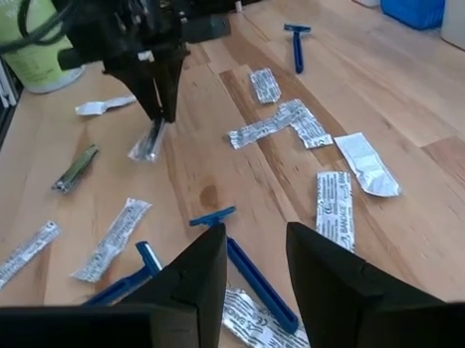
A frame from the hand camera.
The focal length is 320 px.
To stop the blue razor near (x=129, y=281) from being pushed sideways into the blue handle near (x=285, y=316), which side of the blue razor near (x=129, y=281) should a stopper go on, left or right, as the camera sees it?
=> right
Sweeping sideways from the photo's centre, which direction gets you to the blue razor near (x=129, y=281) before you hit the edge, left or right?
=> left
